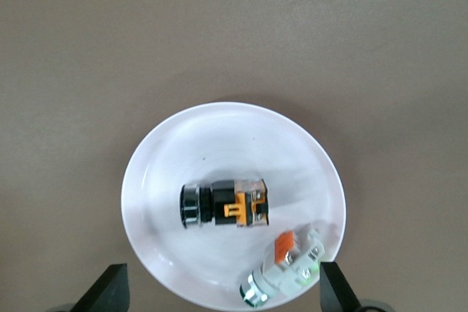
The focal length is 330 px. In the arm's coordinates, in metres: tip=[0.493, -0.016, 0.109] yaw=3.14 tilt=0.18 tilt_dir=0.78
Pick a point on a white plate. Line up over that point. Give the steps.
White plate: at (225, 140)
Where the gripper would land: (243, 203)
Error right in the picture ≈ -0.018 m
Error up in the picture ≈ 0.040 m
Picture right, in the arm's axes = (cos(yaw), sin(yaw)) = (cos(3.14), sin(3.14)) = (-1.000, 0.002)
Picture up, in the arm's axes = (-sin(yaw), cos(yaw)) = (-0.002, -1.000)
Move = error right × picture right + error up × picture up = -0.018 × (-1.000, 0.002) + 0.040 × (-0.002, -1.000) = (0.018, -0.040) m
New position = tip + move = (0.493, -0.016) + (0.018, -0.040) = (0.511, -0.056) m
Distance to move = √(0.018² + (-0.040)²) = 0.044 m
Lined up to begin with (within 0.02 m)? 0.044 ≥ 0.02, so no
